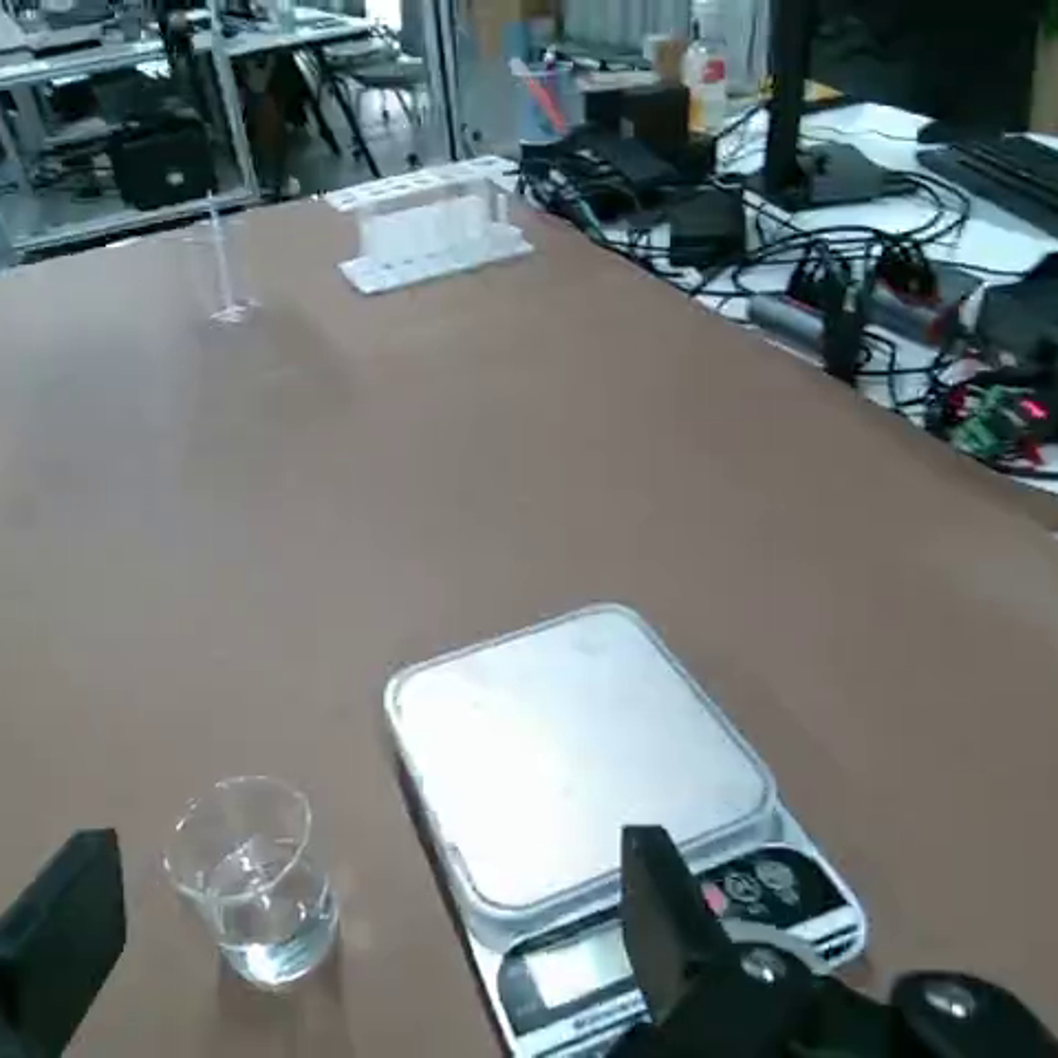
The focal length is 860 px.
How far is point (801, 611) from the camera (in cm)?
49.1
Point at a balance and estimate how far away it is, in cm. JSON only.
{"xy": [558, 732], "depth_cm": 39.7}
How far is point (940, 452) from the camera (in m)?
0.598
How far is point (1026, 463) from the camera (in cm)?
59.1
